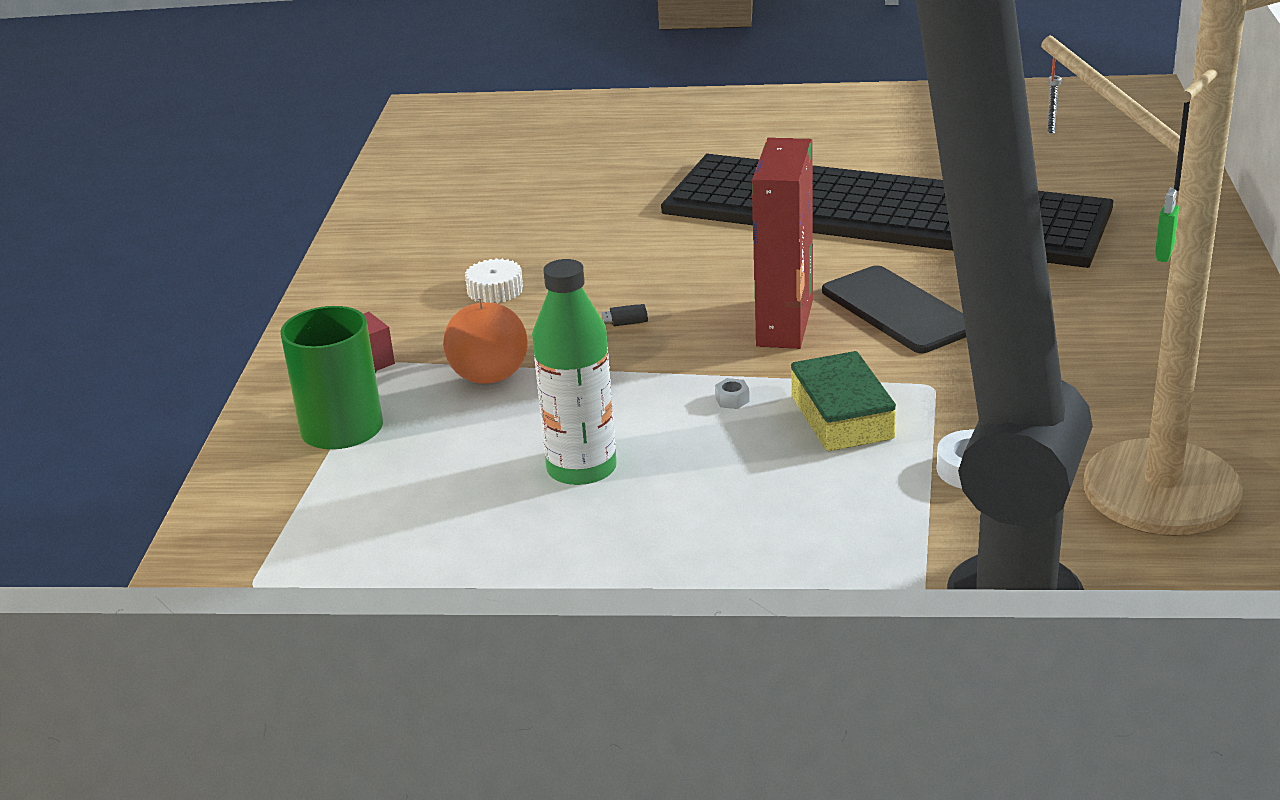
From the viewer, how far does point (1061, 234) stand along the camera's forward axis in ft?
5.286

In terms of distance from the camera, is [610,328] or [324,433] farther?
[610,328]

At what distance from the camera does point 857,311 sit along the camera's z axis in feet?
5.018

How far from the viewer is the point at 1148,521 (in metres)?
1.228

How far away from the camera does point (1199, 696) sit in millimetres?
784

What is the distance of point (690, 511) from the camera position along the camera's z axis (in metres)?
1.292

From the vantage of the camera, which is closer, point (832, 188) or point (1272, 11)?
point (1272, 11)

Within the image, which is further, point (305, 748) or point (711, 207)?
point (711, 207)

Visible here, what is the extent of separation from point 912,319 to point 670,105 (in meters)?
0.591

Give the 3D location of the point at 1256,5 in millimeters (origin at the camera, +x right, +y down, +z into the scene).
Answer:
(392, -251, 1073)

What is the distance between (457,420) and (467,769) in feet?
1.983

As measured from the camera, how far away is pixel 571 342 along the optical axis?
1.265m

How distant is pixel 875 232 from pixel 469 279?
39.9 cm

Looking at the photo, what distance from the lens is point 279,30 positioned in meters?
4.509

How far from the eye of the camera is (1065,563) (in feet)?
3.975

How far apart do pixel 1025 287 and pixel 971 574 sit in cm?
24.0

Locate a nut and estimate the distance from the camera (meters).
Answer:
(732, 393), 1.408 meters

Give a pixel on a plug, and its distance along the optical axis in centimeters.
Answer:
(1167, 227), 102.8 centimeters

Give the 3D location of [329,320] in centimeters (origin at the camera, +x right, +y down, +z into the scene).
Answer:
(-25.9, -6.6, 140.8)
